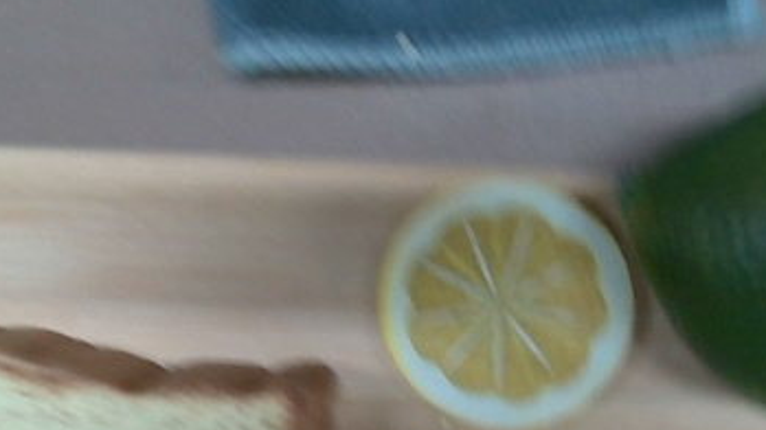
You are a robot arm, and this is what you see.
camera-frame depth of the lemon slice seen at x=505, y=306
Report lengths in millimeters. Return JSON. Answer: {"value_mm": 198}
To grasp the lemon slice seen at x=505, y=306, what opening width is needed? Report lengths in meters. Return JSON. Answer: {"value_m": 0.059}
